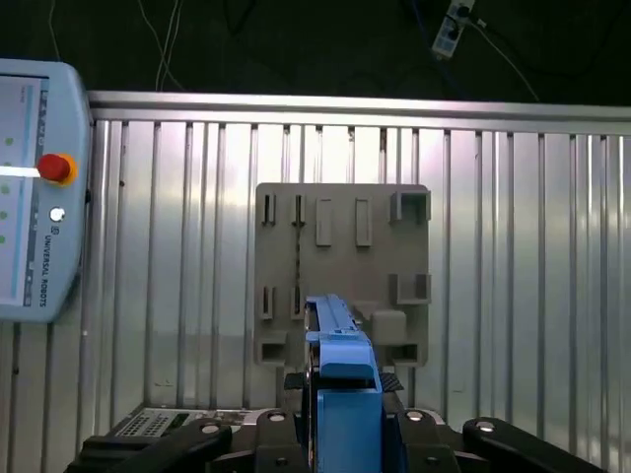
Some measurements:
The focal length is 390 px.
Estimate how far from the lens the spot at (529, 17) is. Roughly is fine. -> 52 in
Given the spot at (519, 16) and the spot at (418, 116), return the one farther from the camera. -> the spot at (519, 16)
Tell me the distance from the camera to the spot at (228, 386). Roughly is fine. -> 18 in
Taking 11 in as the threshold, is the spot at (622, 156) beyond it from the camera? (Y/N) -> Y
Depth to the spot at (178, 72), please. Roughly is fine. -> 51 in
Give me the range from the camera to the spot at (86, 270). Roughly is fine. -> 19 in
